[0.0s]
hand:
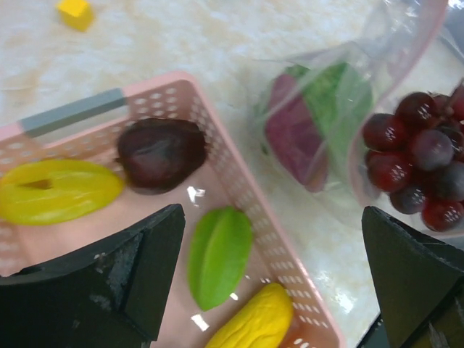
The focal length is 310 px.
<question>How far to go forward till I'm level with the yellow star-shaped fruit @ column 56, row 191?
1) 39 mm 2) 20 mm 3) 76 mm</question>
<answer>3) 76 mm</answer>
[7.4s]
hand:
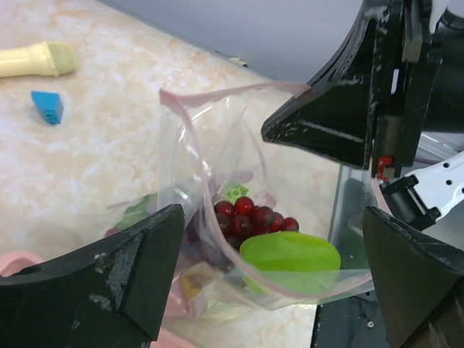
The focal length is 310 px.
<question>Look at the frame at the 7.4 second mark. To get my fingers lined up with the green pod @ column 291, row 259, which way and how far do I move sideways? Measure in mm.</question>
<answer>right: 16 mm</answer>
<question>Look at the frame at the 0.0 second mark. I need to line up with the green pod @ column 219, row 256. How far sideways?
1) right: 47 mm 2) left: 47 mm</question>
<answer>2) left: 47 mm</answer>
